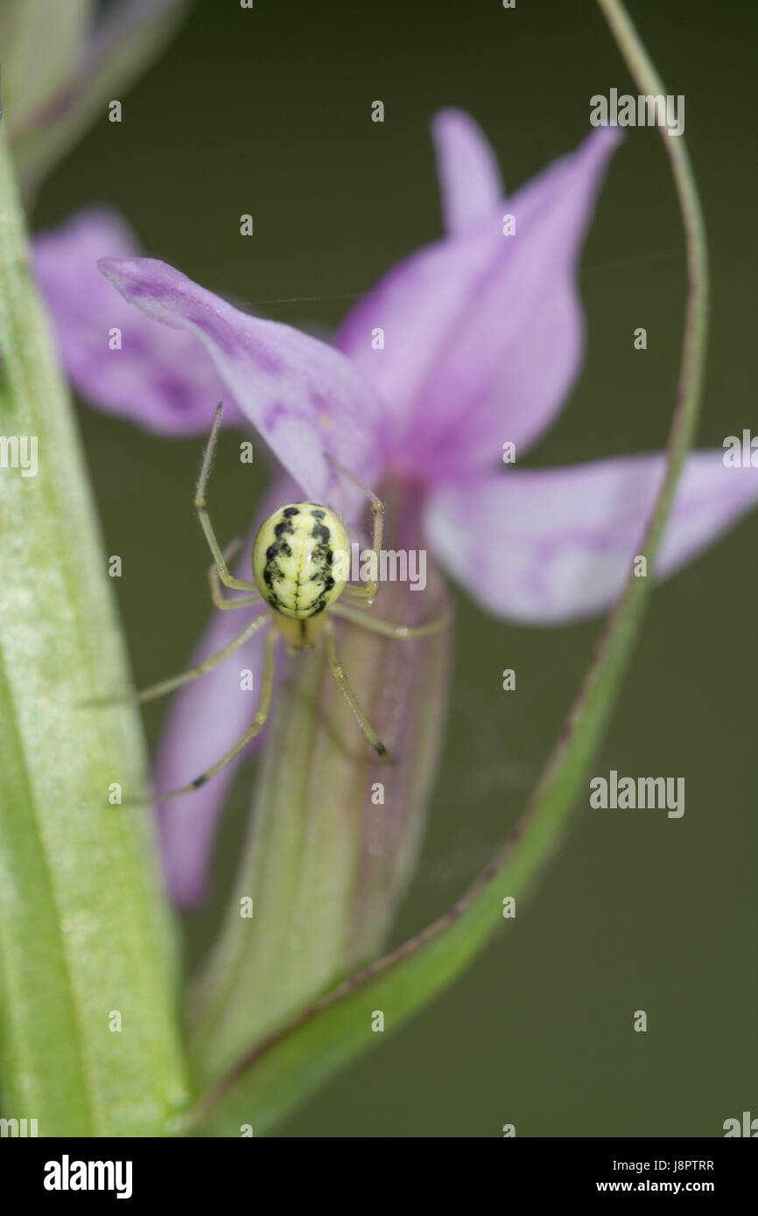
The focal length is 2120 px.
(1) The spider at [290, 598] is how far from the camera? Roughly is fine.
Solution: 7 cm
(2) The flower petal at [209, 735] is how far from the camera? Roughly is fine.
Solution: 8 cm
